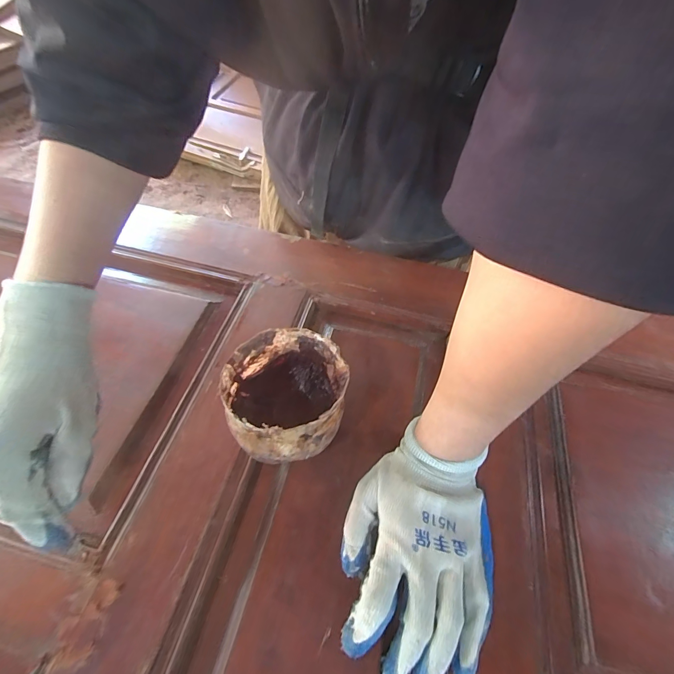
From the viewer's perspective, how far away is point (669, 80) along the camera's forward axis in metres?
0.081

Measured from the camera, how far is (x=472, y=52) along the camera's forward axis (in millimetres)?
309

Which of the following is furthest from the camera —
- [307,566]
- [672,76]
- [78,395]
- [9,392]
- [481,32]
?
[481,32]

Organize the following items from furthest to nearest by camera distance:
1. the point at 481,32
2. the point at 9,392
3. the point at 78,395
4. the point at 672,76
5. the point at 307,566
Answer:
the point at 481,32 > the point at 307,566 > the point at 78,395 > the point at 9,392 > the point at 672,76

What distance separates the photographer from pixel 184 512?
0.893ft

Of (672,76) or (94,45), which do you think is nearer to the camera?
(672,76)

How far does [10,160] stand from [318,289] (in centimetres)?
250.0

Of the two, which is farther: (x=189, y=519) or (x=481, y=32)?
(x=481, y=32)

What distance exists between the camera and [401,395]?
34.0 cm

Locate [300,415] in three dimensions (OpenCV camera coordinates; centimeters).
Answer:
(-3.3, 7.0, 30.9)

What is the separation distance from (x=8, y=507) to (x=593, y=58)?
1.091 feet

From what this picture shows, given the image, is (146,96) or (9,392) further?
(146,96)

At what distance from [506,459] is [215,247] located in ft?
1.321

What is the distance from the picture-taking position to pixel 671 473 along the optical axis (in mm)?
304

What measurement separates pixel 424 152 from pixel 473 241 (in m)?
0.277

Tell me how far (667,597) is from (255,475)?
33.4 centimetres

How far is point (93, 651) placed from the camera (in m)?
0.225

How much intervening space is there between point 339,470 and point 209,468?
0.360 ft

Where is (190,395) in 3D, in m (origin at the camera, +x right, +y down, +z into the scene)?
(-0.139, 0.056, 0.329)

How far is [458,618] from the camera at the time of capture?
8.70 inches

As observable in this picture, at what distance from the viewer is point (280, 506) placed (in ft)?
0.923

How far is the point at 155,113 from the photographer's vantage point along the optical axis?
0.259m

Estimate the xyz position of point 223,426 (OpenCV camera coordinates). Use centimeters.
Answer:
(-10.2, 8.1, 31.2)
